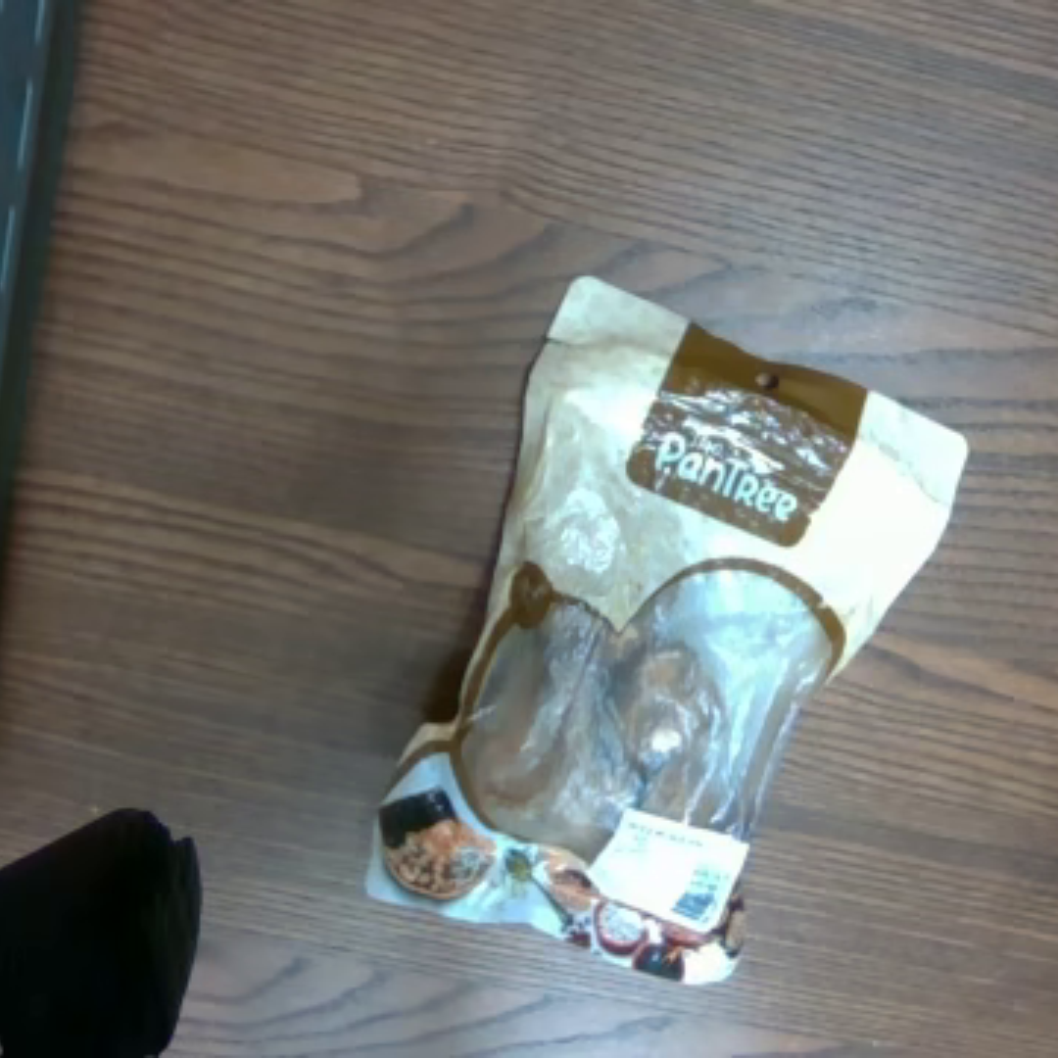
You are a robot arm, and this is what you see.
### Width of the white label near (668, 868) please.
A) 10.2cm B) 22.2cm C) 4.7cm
C

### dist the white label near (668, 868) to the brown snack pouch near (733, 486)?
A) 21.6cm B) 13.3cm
B

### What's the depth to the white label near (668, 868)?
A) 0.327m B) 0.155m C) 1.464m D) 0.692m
A

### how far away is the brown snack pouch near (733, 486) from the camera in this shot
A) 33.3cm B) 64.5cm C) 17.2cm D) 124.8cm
A

